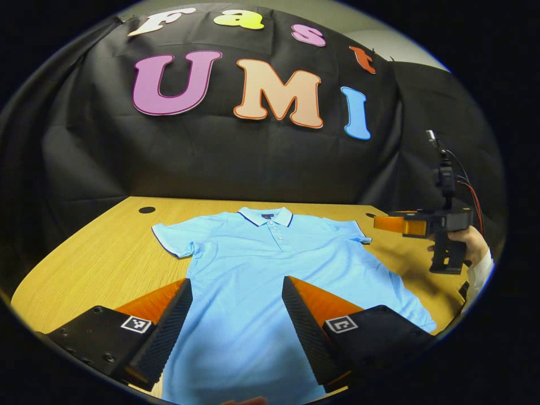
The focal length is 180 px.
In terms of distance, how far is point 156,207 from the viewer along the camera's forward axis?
1.594ft

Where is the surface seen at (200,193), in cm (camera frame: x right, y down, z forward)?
(-24.5, -3.6, 60.4)

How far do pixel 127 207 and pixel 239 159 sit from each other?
42.5 cm

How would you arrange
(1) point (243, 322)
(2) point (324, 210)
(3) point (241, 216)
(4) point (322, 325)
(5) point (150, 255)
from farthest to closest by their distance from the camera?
(2) point (324, 210) → (3) point (241, 216) → (5) point (150, 255) → (1) point (243, 322) → (4) point (322, 325)

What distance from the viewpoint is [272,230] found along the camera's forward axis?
0.453 metres

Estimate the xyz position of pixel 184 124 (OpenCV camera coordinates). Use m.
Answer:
(-0.268, -0.294, 0.488)

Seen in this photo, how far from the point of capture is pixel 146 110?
16.49 inches

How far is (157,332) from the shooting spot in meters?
0.052

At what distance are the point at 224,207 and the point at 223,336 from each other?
46.3 cm

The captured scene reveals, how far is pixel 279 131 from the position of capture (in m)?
0.583

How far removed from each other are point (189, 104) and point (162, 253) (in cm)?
51.3

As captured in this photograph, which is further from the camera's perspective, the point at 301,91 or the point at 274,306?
the point at 301,91

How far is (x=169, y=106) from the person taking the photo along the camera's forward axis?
1.444 ft

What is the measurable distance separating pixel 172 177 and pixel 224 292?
0.494m

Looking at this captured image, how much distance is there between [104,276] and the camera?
17.2 cm

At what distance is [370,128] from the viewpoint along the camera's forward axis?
0.674 m

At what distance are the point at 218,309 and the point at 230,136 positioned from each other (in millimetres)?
546

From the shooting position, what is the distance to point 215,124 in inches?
20.38

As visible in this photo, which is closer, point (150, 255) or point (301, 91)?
point (150, 255)

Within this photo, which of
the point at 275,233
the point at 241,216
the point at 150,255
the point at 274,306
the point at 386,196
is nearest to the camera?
the point at 274,306

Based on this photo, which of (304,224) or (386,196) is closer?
(304,224)

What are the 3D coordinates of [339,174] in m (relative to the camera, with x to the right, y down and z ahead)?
(0.297, -0.132, 0.715)

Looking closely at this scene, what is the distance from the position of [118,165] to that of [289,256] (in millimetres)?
651
